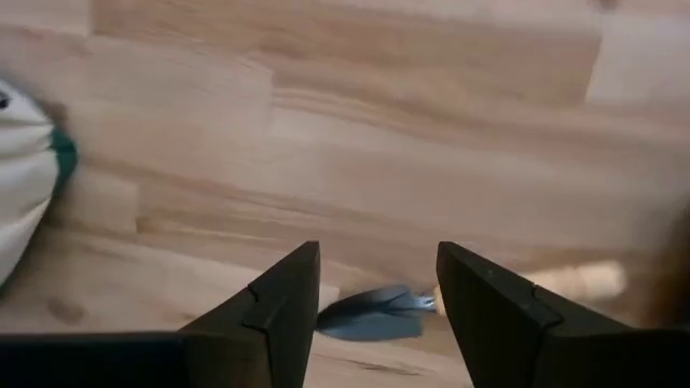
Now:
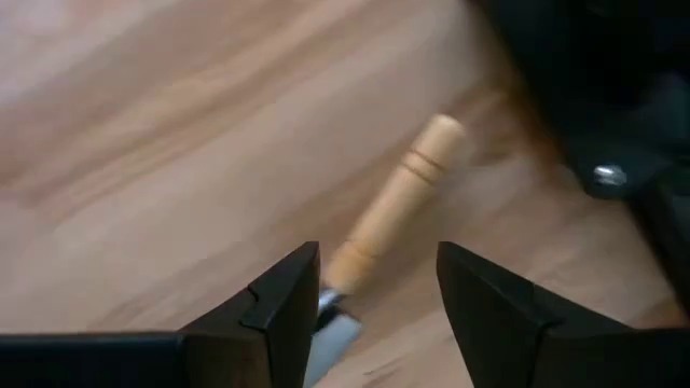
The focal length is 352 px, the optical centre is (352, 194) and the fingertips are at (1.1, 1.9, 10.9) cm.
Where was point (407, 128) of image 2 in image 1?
[579, 244]
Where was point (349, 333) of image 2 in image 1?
[415, 330]
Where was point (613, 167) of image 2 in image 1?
out of view
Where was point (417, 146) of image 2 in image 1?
[583, 270]
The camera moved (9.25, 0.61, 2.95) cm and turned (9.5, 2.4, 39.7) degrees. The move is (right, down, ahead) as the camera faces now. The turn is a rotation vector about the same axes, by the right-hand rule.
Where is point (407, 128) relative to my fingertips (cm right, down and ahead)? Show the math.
Same point in image 1: (579, 244)
Lens distortion: small
Corrected for the turn = (579, 244) rotated by (-9.5, -2.4, -39.7) degrees = (559, 148)
Parallax in x = 559 − 407 = 152 px
Pixels from centre = 559 − 352 = 207 px
Depth = (focal length × move right − pixels from centre × move ahead) / parallax = (352 × 9.25 − 207 × 2.95) / 152 = (3256 − 610.65) / 152 = 2645.35 / 152 = 17.4 cm
Right of the camera = (x − centre x) × depth / focal length = (407 − 352) × 17.4 / 352 = 2.7 cm
Down from the camera = (y − centre y) × depth / focal length = (128 − 194) × 17.4 / 352 = -3.3 cm
Offset = (right, down, depth) − fingertips = (2.7, -3.3, 17.4) − (1.1, 1.9, 10.9) = (1.6, -5.2, 6.5) cm
Is that point where the fingertips would close? no
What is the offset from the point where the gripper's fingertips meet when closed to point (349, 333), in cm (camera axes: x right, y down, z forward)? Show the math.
Same point in image 1: (415, 330)
Lens distortion: small
Corrected for the turn = (415, 330) rotated by (-9.5, -2.4, -39.7) degrees = (501, 322)
Parallax in x = 501 − 349 = 152 px
Pixels from centre = 501 − 352 = 149 px
Depth = (focal length × move right − pixels from centre × move ahead) / parallax = (352 × 9.25 − 149 × 2.95) / 152 = (3256 − 439.55) / 152 = 2816.45 / 152 = 18.5 cm
Right of the camera = (x − centre x) × depth / focal length = (349 − 352) × 18.5 / 352 = -0.2 cm
Down from the camera = (y − centre y) × depth / focal length = (333 − 194) × 18.5 / 352 = 7.3 cm
Offset = (right, down, depth) − fingertips = (-0.2, 7.3, 18.5) − (1.1, 1.9, 10.9) = (-1.3, 5.4, 7.6) cm
Is that point where the fingertips would close? no
